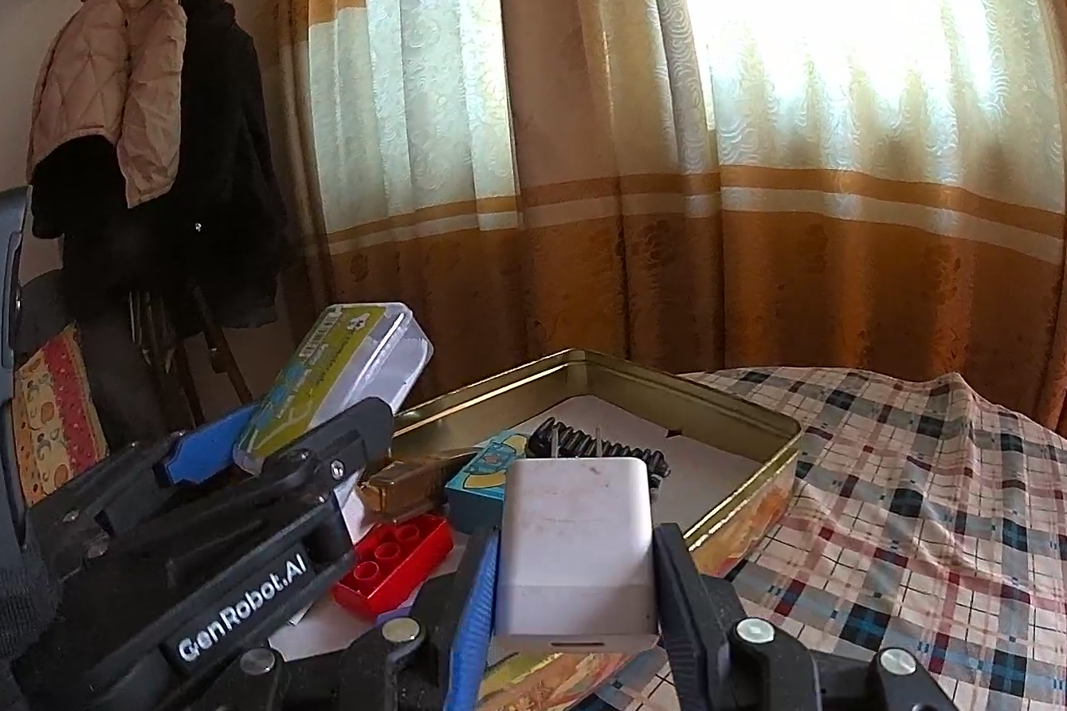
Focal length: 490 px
Measured across, the white plug adapter at pixel x=574, y=575 comes to 3.5 cm.
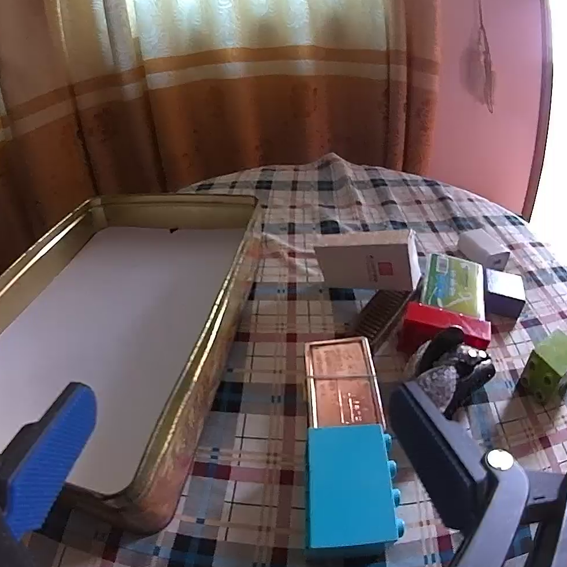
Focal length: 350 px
Measured across, the white box at pixel x=371, y=258 comes to 4.4 cm.
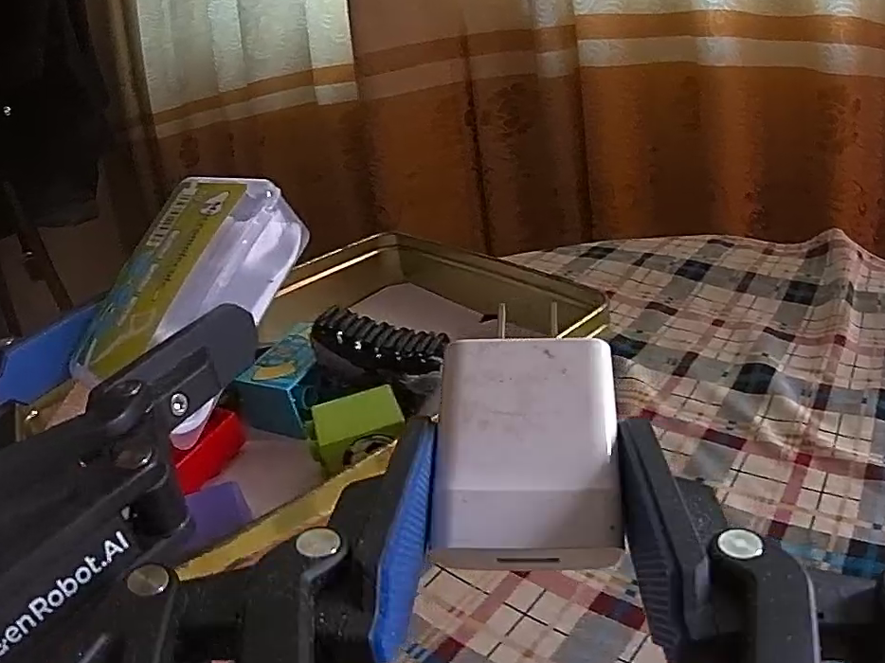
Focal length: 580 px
Measured across, the white charger at pixel x=524, y=478 comes to 3.4 cm.
